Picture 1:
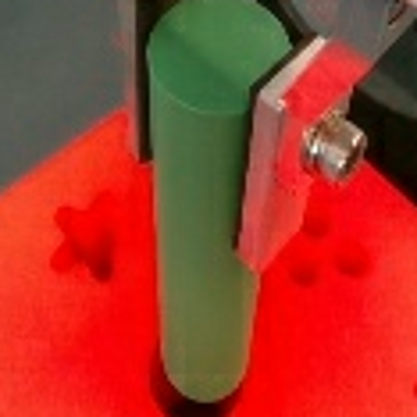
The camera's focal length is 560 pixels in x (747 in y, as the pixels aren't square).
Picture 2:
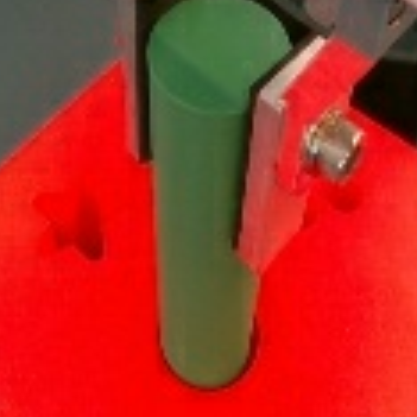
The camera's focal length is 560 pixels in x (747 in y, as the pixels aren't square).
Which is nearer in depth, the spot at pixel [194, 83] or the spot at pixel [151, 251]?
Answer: The spot at pixel [194, 83]
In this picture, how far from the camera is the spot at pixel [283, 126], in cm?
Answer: 11.0 cm
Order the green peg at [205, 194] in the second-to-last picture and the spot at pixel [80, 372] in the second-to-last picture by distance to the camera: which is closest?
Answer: The green peg at [205, 194] in the second-to-last picture
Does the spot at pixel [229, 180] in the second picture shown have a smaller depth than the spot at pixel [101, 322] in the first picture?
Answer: Yes
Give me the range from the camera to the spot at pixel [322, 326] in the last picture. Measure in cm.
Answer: 19.5 cm
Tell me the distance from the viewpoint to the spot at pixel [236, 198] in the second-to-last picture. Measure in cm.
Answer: 13.0 cm
